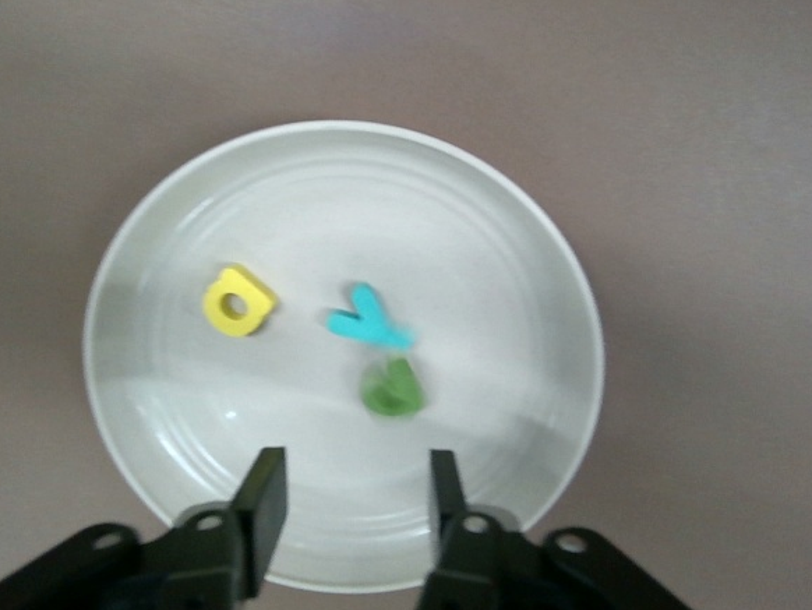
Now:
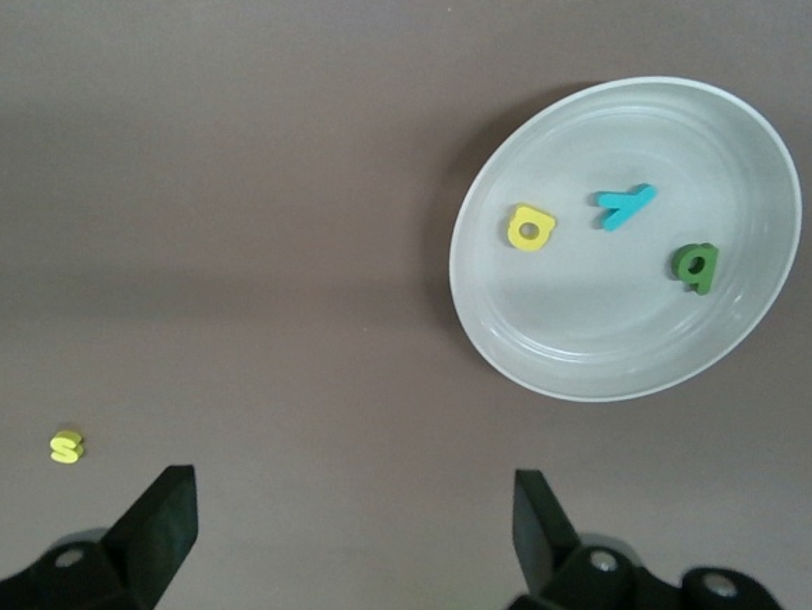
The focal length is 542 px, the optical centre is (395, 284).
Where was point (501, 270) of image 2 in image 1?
[191, 349]
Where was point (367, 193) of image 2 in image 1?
[27, 173]
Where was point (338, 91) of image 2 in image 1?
[10, 7]
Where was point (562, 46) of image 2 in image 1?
[344, 65]
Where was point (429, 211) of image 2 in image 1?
[111, 231]
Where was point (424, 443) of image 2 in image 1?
hidden
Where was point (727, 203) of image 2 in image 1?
[518, 359]
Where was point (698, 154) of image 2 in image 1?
[492, 278]
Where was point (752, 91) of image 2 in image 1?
[582, 220]
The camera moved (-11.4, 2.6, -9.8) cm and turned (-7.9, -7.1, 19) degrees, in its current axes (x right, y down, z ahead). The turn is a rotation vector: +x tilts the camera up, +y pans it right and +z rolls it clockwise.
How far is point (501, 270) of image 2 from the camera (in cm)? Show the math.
In image 1: (191, 349)
Lens distortion: small
With the camera's turn undone = (191, 349) rotated by (7.9, 7.1, -19) degrees = (284, 323)
Parallax in x = 284 - 501 = -217 px
Pixels from centre = 284 - 395 = -111 px
Depth = (focal length * move right - pixels from centre * move ahead) / parallax = (542 * (-11.4) - (-111) * (-9.8)) / (-217) = (-6178.8 - 1087.8) / (-217) = -7266.6 / (-217) = 33.5 cm
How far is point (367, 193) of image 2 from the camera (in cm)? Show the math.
In image 1: (27, 173)
Lens distortion: small
With the camera's turn undone = (27, 173) rotated by (7.9, 7.1, -19) degrees = (84, 216)
Parallax in x = 84 - 367 = -283 px
Pixels from centre = 84 - 395 = -311 px
Depth = (focal length * move right - pixels from centre * move ahead) / parallax = (542 * (-11.4) - (-311) * (-9.8)) / (-283) = (-6178.8 - 3047.8) / (-283) = -9226.6 / (-283) = 32.6 cm
